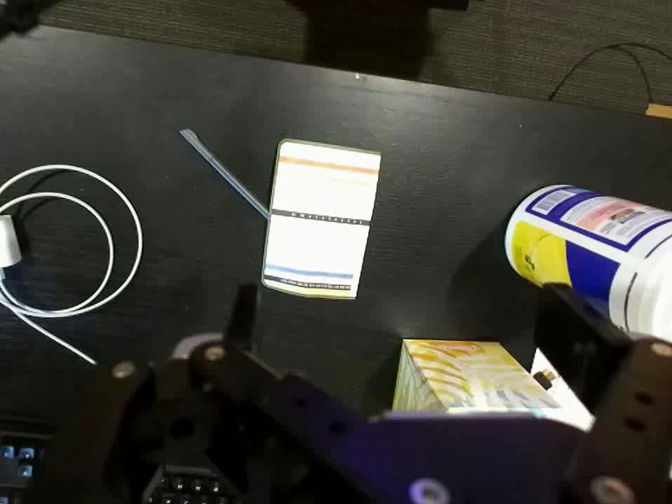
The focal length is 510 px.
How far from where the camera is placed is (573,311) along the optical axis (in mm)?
144

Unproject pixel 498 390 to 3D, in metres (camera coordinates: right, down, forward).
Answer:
(0.148, 0.128, 0.481)

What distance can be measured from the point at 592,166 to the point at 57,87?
518 mm

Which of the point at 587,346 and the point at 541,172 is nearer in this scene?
the point at 587,346

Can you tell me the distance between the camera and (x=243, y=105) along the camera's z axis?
0.467 metres

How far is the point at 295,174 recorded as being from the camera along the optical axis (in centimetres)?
48.6

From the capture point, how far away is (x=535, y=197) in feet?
1.741

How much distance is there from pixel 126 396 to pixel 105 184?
0.418m

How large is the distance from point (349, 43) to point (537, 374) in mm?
892

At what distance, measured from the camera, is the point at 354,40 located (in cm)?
120.2

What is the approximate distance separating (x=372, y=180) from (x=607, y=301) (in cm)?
22.4

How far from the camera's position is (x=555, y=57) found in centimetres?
130.1

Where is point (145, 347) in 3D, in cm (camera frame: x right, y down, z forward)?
(-19.4, 9.8, 51.4)

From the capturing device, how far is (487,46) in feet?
4.141

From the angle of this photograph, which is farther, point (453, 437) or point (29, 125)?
point (29, 125)

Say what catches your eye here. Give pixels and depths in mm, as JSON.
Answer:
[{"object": "bottle", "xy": [597, 231], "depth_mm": 429}, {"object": "striped notebook", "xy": [320, 220], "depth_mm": 501}]

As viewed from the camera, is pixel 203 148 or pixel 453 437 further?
pixel 203 148

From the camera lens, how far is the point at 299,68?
0.467 metres
